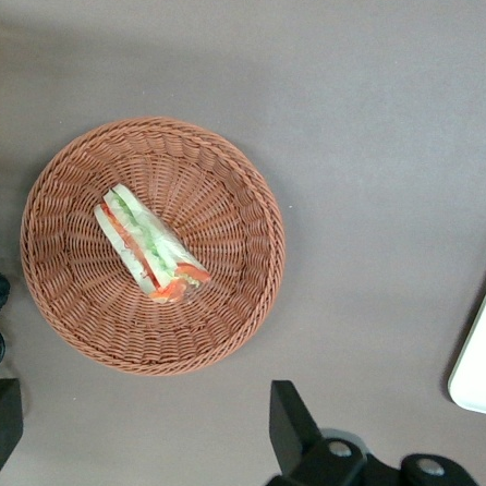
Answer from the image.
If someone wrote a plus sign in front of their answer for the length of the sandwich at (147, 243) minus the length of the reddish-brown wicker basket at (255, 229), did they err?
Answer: yes
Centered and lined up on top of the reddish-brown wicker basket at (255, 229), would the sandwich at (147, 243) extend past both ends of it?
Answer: no
